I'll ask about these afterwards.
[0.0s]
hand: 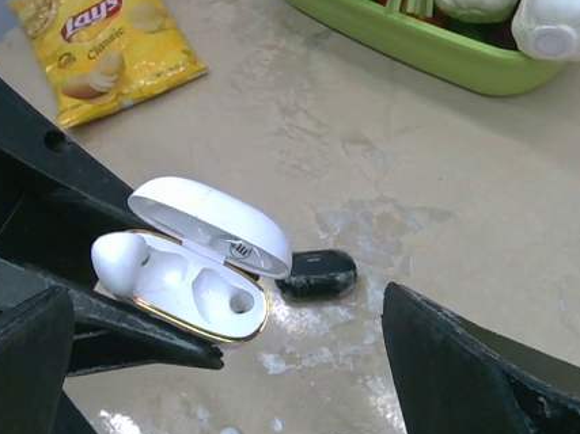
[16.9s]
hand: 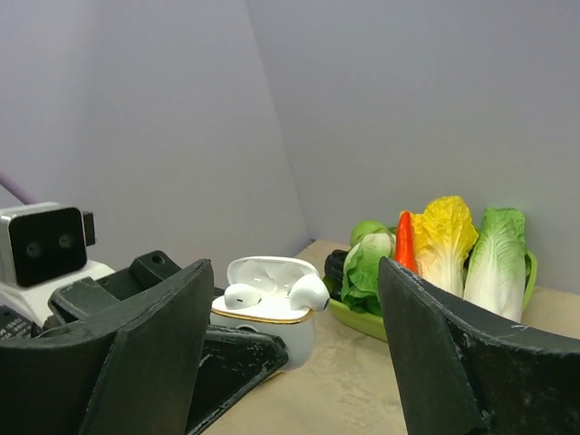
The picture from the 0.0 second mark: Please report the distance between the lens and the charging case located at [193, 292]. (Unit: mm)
about 161 millimeters

